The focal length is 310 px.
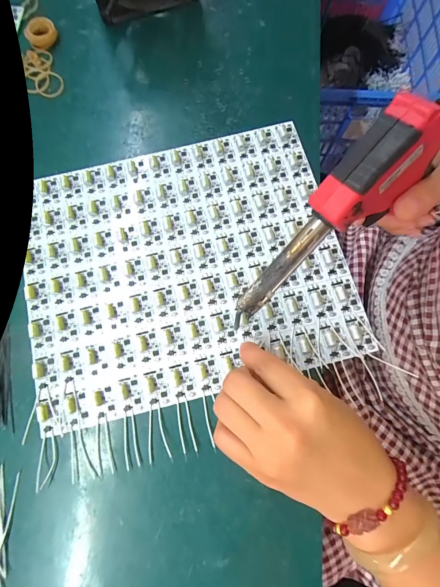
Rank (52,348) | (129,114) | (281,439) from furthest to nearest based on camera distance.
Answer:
(129,114), (52,348), (281,439)

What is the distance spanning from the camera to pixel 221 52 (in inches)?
13.83

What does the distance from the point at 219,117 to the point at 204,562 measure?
0.402 metres

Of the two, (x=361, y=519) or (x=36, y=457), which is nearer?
(x=361, y=519)

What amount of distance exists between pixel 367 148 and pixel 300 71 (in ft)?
0.738

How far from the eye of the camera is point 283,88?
1.106 ft

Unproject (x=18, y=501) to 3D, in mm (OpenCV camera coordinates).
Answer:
(-159, 164, 242)

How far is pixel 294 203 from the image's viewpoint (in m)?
0.300

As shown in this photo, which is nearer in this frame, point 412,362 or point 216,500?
point 216,500

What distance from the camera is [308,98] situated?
32.6 cm

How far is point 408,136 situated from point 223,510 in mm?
285

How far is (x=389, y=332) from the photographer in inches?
13.14

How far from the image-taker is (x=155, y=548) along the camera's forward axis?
0.762 ft

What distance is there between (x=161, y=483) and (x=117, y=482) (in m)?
0.035

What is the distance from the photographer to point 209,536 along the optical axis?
0.234 m

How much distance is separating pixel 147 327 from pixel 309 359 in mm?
144

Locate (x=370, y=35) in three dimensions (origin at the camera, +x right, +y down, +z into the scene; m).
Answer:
(0.563, -0.963, 1.143)

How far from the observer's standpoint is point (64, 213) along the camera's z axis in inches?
11.80

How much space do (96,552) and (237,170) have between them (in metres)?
0.349

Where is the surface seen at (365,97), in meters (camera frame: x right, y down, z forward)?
(0.332, -0.449, 0.701)

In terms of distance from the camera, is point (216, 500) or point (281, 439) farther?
point (216, 500)

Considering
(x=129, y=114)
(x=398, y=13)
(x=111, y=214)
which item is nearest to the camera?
(x=111, y=214)

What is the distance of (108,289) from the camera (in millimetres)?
282
